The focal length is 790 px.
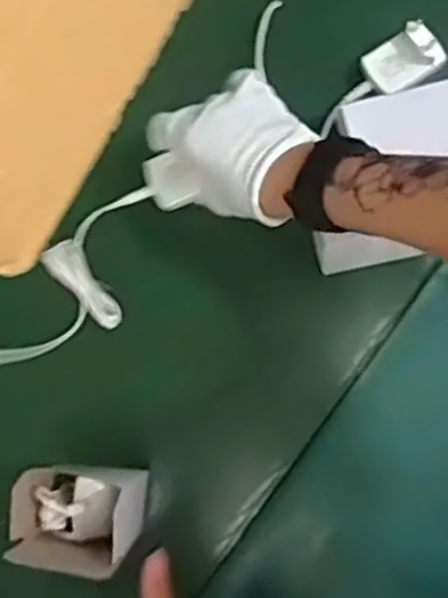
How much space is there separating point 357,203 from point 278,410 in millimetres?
228

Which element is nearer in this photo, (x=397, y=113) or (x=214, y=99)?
(x=214, y=99)

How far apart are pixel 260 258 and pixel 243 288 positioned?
26 mm

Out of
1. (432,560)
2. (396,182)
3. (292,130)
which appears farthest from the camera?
(432,560)

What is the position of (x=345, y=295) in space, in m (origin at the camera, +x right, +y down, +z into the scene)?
(0.094, -0.004, 0.607)

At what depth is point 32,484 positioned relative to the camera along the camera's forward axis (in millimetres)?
549

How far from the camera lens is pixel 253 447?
61.7 centimetres

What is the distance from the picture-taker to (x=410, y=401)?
1.981 ft

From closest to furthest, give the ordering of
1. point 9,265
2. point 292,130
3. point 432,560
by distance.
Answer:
point 9,265, point 292,130, point 432,560

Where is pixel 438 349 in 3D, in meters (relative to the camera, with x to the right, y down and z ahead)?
(0.162, 0.038, 0.599)

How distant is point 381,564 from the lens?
1.963ft

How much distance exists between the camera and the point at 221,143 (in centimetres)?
49.1

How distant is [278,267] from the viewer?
60.8 centimetres

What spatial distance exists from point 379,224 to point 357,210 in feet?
0.05

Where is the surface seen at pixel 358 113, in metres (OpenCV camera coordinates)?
(0.105, -0.144, 0.596)

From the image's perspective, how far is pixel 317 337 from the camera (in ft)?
2.01

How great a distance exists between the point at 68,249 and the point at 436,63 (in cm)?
32.2

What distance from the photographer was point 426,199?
0.41 m

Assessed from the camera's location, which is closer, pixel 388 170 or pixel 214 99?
pixel 388 170

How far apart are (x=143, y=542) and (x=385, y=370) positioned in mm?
218

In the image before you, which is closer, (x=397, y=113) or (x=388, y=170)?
(x=388, y=170)

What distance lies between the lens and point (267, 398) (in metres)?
0.62

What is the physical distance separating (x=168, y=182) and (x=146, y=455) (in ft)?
0.68
